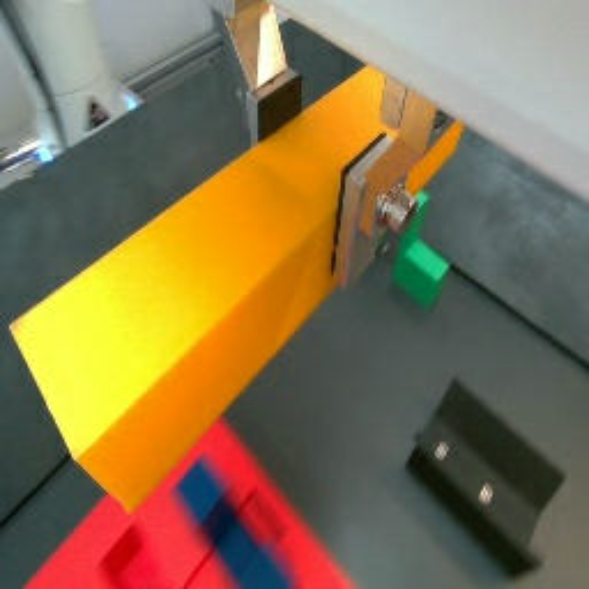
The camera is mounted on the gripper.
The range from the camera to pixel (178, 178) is 452 millimetres.
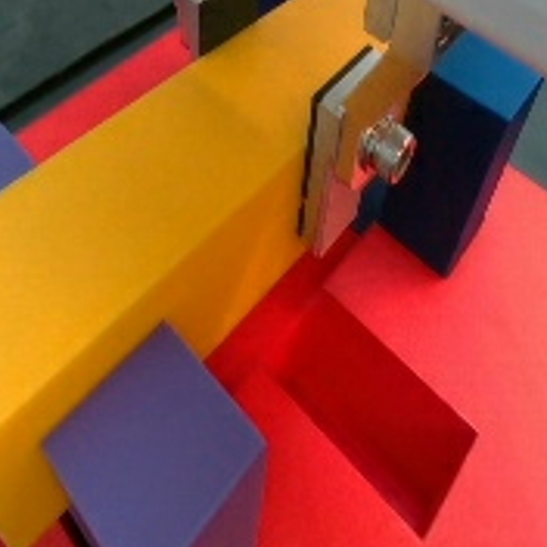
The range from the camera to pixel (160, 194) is 104 millimetres.
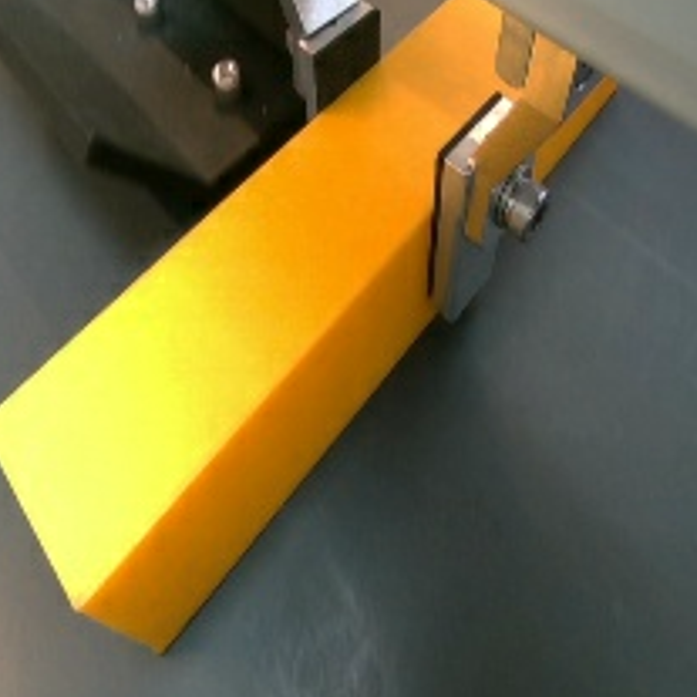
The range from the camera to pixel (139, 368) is 102 millimetres.
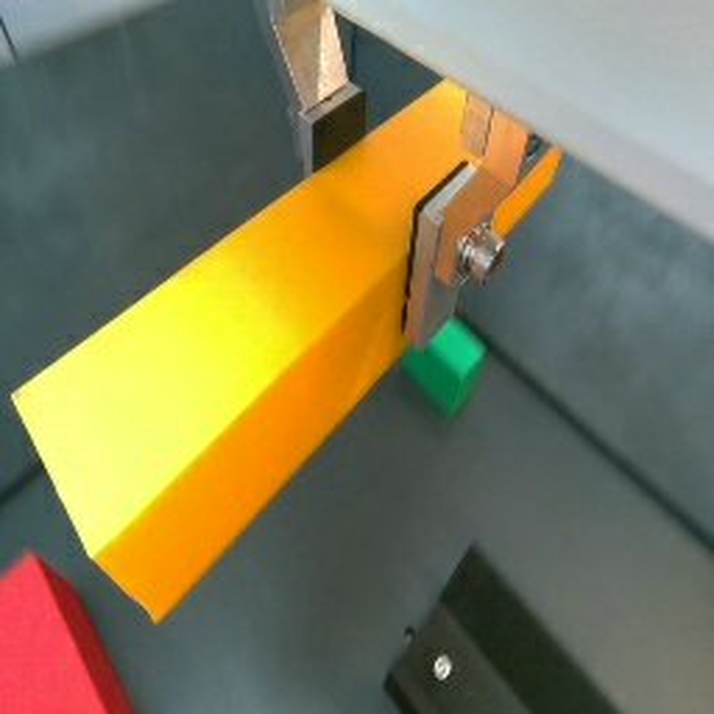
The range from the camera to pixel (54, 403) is 100 millimetres.
